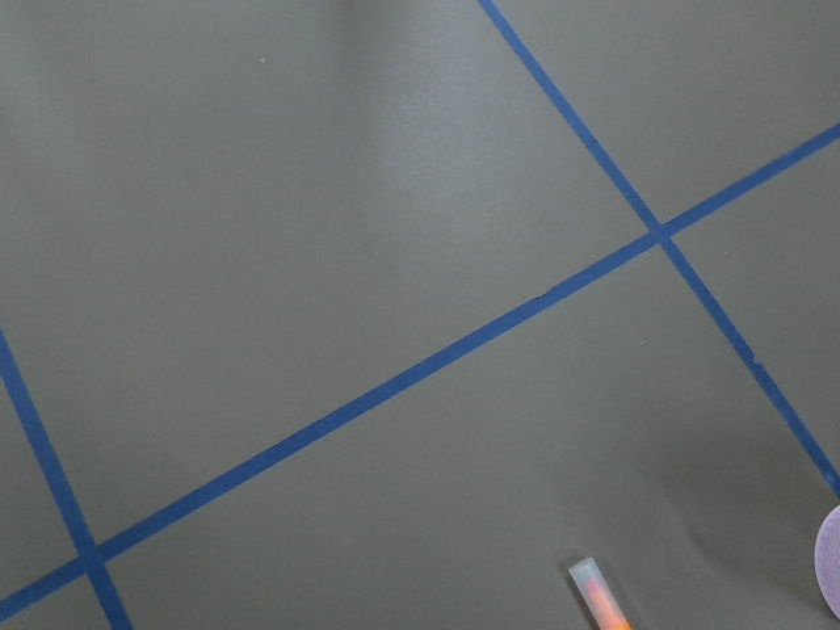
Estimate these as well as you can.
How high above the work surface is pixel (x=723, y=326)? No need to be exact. Its height is 0 cm.
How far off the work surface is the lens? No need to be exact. It's 37 cm up.
